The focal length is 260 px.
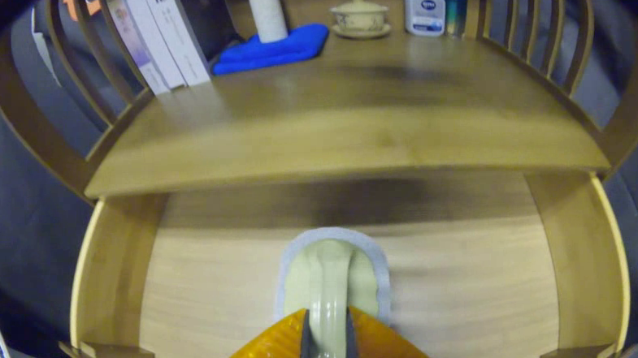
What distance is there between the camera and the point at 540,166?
0.463 feet

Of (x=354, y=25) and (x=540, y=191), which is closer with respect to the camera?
(x=540, y=191)

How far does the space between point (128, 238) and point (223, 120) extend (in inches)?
7.45

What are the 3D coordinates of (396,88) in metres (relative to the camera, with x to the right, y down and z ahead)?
(0.068, -0.097, 0.218)

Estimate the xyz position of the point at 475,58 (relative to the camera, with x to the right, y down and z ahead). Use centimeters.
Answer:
(20.1, -19.3, 26.5)

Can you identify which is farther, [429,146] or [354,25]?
[354,25]

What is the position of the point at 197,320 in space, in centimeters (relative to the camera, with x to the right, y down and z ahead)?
(-13.0, 16.2, 21.0)

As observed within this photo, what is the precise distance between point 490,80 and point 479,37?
209mm

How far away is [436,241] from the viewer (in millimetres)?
239

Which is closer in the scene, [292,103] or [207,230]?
[292,103]

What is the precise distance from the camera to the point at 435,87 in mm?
215

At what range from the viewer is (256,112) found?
21.9 centimetres

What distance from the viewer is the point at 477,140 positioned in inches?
6.40

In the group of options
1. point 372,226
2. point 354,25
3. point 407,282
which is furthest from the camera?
point 354,25

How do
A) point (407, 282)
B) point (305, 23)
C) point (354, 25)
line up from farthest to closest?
point (305, 23), point (354, 25), point (407, 282)

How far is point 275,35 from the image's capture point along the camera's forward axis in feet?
1.08

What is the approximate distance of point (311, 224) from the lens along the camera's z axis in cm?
27.3

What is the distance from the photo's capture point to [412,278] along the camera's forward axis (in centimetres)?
21.8

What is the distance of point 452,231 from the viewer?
242mm

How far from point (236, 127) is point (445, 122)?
16.6 centimetres

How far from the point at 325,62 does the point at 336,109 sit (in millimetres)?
116

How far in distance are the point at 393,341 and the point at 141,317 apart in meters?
0.30

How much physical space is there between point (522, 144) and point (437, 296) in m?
0.17
